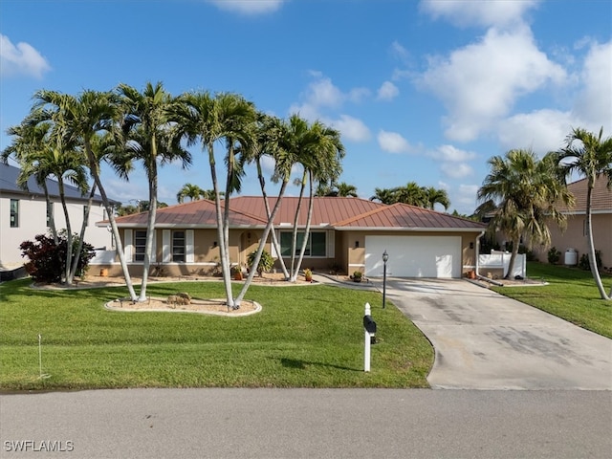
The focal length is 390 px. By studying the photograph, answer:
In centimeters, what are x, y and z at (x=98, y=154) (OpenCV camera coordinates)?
(-671, -242, 1262)

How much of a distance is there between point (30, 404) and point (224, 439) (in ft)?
9.13

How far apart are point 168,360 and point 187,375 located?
0.86 m

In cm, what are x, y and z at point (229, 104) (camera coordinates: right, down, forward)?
(-192, -311, 975)

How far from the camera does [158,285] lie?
48.6ft

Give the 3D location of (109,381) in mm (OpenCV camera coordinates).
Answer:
(-2868, 2212, 5715)

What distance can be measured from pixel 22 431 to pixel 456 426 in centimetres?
493

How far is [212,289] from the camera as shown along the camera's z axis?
1405cm

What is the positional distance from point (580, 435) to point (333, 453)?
289 centimetres

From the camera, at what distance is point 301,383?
19.0 ft

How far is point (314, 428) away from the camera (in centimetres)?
448

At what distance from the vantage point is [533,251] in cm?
2594

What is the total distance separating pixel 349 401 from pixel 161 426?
238 centimetres

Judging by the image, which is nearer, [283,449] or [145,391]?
[283,449]

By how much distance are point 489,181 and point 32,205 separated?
26944 mm

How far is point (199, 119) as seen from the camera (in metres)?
9.79

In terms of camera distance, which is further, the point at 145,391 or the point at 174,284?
the point at 174,284

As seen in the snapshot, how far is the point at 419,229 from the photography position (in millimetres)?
17062

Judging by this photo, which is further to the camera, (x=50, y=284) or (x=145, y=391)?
(x=50, y=284)

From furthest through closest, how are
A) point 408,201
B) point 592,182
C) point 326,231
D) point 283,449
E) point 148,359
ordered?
point 408,201 > point 326,231 > point 592,182 > point 148,359 > point 283,449

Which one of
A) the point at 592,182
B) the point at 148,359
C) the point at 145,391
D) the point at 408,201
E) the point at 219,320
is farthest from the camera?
the point at 408,201

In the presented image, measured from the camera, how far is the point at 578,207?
890 inches

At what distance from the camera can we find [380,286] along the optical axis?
15.3 meters
